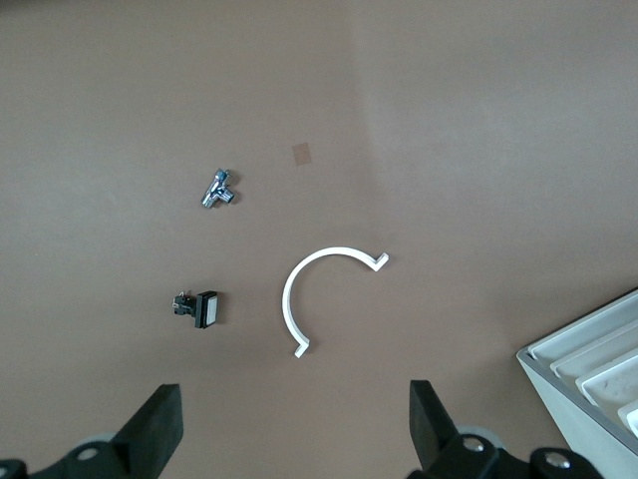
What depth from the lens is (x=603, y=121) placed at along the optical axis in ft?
1.748

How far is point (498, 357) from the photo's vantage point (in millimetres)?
568

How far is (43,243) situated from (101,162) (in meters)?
0.160

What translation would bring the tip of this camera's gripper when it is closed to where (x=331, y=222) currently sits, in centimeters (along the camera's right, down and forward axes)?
(2.4, -9.4, 40.3)

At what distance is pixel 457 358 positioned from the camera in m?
0.572

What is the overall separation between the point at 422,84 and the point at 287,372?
0.467 metres

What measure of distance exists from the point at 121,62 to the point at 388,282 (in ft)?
1.679

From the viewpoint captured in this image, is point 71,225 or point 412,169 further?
point 71,225

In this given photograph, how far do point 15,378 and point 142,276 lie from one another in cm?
27.5

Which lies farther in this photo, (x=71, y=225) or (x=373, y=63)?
(x=71, y=225)

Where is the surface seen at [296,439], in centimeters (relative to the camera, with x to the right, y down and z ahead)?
(-4.0, 30.4, 59.8)

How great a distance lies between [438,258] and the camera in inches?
22.13

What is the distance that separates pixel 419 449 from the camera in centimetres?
13.5

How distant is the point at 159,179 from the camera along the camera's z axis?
578 millimetres

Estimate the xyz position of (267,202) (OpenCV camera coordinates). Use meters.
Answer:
(-0.080, -0.062, 0.571)

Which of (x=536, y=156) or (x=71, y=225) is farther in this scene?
(x=71, y=225)

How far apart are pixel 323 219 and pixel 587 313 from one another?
40.7 centimetres

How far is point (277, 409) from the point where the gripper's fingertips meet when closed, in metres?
0.477

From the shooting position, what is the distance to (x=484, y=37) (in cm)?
53.4

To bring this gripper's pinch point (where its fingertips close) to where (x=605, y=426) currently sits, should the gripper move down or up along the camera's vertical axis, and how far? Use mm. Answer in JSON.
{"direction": "down", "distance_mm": 114}

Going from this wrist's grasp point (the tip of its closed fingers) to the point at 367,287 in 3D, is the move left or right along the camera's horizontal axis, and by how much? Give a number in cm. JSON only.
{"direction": "right", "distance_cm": 7.7}

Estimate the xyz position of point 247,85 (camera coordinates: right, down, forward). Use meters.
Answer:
(-0.108, -0.230, 0.559)

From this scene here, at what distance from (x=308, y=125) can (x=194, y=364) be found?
403 millimetres

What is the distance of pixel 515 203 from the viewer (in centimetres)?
54.9

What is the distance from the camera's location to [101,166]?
1.907ft
